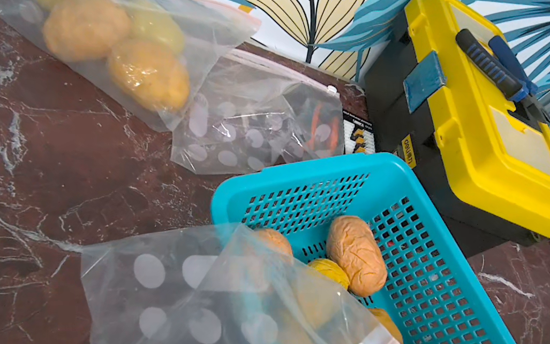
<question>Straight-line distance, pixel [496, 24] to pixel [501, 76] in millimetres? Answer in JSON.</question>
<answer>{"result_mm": 268}</answer>
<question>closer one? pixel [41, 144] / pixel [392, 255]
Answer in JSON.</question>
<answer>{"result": "pixel [41, 144]"}</answer>
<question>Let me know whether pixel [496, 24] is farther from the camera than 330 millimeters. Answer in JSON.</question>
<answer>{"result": true}</answer>
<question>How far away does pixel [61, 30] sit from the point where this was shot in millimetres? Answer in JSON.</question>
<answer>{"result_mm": 382}</answer>
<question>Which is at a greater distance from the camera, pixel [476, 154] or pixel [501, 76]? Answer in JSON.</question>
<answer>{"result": "pixel [501, 76]"}</answer>
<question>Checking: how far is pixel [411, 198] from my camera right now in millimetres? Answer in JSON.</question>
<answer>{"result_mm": 420}</answer>
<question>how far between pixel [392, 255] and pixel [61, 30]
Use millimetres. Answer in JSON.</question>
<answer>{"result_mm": 442}</answer>
